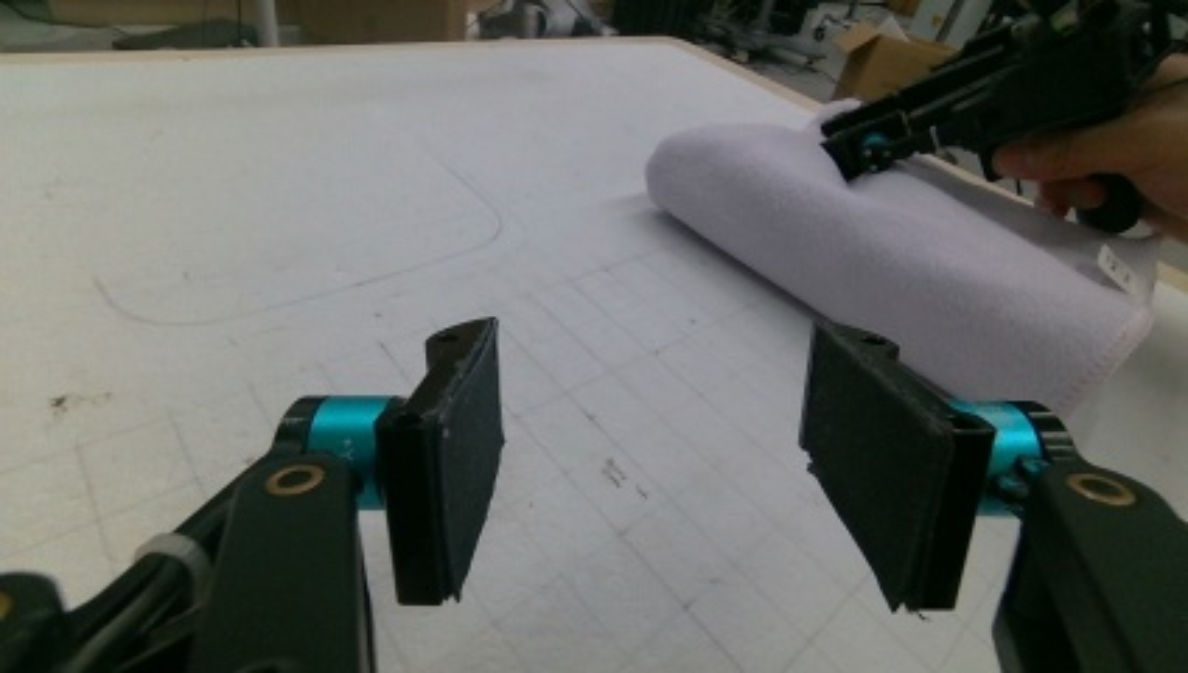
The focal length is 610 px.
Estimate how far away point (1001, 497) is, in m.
0.073
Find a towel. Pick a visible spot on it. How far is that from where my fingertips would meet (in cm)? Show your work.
Where the fingertips would meet: pixel (646, 376), depth ≈ 11.4 cm
Towel: pixel (900, 253), depth ≈ 22.3 cm
Ahead = object depth − fingertip depth = 22.3 − 11.4 = 10.9 cm
Right of the fingertips ≈ 10.3 cm
Down from the fingertips ≈ -3.8 cm
Straight-line distance = √(ahead² + right² + down²) = √(10.9² + 10.3² + (-3.8)²) = 15.5 cm
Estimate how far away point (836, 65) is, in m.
3.193
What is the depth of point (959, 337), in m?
0.212
